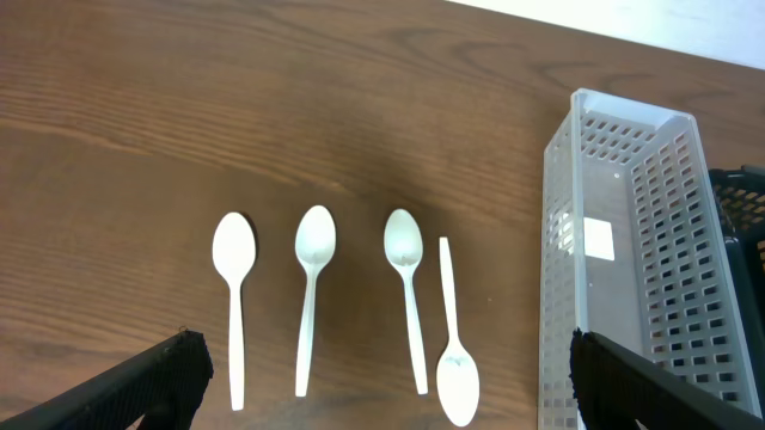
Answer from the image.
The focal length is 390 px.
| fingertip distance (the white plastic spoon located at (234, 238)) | 297 mm |
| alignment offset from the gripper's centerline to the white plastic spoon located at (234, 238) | 139 mm to the left / 104 mm down |
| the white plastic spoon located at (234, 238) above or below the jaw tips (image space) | above |
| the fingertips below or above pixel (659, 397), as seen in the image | above |
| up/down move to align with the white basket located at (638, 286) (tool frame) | 166 mm down |
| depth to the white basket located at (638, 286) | 394 mm |
